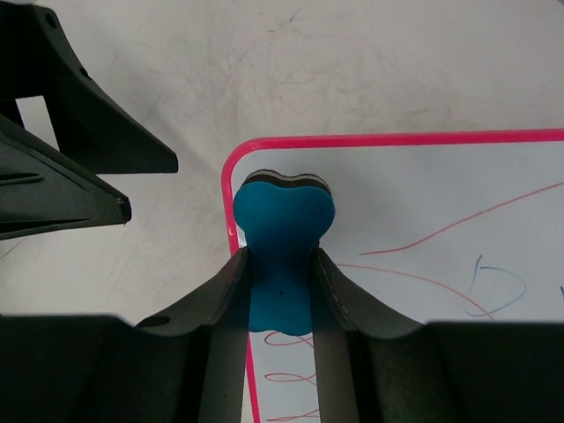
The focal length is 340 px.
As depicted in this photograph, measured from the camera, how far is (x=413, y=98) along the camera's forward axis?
38.5 cm

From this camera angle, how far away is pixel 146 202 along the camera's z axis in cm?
38.6

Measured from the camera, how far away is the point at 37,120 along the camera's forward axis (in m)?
0.416

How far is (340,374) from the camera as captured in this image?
6.3cm

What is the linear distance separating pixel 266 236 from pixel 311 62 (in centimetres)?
32.8

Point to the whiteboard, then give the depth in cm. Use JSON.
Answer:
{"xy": [423, 221], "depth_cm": 20.4}

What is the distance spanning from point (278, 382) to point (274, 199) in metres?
0.196

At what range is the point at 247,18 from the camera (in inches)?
16.47

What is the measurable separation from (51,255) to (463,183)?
41.5 cm

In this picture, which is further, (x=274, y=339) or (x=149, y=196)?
(x=149, y=196)

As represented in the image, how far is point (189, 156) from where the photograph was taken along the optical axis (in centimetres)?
39.2

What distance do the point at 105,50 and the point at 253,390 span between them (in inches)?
16.86

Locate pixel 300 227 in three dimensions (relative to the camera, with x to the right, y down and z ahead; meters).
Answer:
(0.007, 0.005, 0.134)

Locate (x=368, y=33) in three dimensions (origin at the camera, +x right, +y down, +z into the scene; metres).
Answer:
(0.101, -0.216, 0.403)

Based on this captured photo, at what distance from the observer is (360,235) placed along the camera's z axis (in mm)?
210

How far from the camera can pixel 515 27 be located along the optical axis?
0.389m

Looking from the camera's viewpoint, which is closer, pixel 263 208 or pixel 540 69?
pixel 263 208

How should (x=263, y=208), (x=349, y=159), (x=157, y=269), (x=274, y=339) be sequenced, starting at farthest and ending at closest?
(x=157, y=269)
(x=274, y=339)
(x=349, y=159)
(x=263, y=208)

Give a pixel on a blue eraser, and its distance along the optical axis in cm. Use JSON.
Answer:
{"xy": [282, 229], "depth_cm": 13.5}
